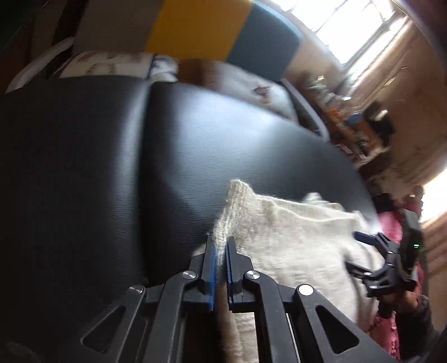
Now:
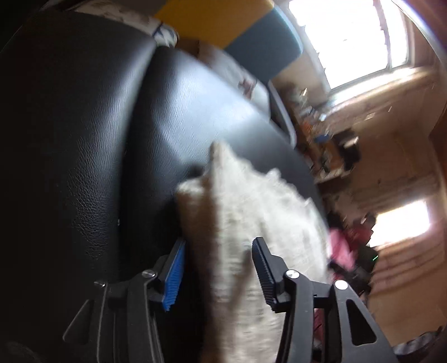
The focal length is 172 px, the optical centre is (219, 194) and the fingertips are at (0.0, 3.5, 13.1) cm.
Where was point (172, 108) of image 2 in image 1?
[177, 151]
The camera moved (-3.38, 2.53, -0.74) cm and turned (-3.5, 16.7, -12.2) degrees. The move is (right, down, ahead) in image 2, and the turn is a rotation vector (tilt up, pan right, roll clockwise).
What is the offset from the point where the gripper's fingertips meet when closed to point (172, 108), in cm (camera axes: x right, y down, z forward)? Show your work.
Match in image 1: (177, 151)
Lens distortion: too large to triangulate
Estimated depth ≈ 17.7 cm
Right of the camera ≈ -5.5 cm
Down from the camera ≈ -10.0 cm
From the fingertips = (right, down, depth) - fingertips = (-5.5, -10.0, 17.7) - (0.0, 3.5, 13.1) = (-5.5, -13.5, 4.6) cm
Between the fingers? no
